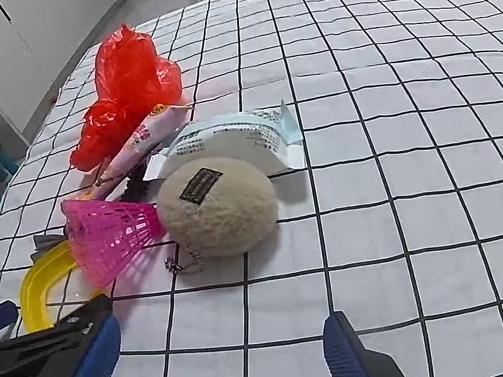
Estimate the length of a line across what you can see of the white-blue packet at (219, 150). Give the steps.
True size ≈ 9.6 cm
Edges: (163, 162), (299, 133)
Size in pixels = √((299 - 163)² + (162 - 133)²) = 139 px
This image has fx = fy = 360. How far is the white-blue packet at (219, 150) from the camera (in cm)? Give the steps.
Depth = focal length · true size / size in pixels = 360 · 9.6 / 139 = 24.9 cm
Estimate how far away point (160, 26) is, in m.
0.517
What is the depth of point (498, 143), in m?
0.194
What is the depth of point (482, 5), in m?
0.281
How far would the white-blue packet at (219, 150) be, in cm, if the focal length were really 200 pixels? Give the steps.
Depth = focal length · true size / size in pixels = 200 · 9.6 / 139 = 13.8 cm
